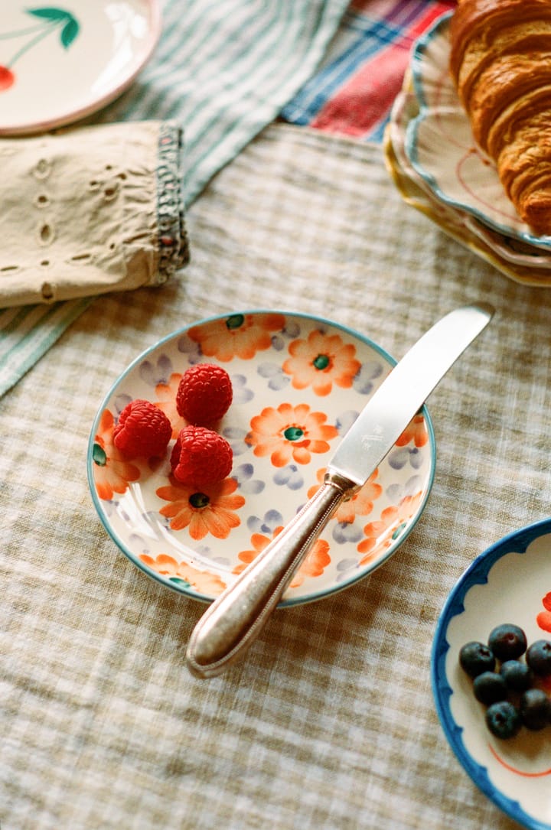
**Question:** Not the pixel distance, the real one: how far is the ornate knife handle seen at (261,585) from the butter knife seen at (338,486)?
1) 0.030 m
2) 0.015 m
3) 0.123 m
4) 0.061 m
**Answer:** 4)

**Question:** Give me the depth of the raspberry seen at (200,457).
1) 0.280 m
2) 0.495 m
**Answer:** 2)

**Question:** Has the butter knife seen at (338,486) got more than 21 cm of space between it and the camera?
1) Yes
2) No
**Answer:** 1)

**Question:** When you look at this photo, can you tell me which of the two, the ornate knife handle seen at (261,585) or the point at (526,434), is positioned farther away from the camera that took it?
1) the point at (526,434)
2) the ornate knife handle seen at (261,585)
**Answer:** 1)

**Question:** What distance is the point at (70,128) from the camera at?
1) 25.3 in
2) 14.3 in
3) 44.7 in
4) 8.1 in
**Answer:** 1)

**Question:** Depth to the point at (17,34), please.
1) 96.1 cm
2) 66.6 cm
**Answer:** 2)

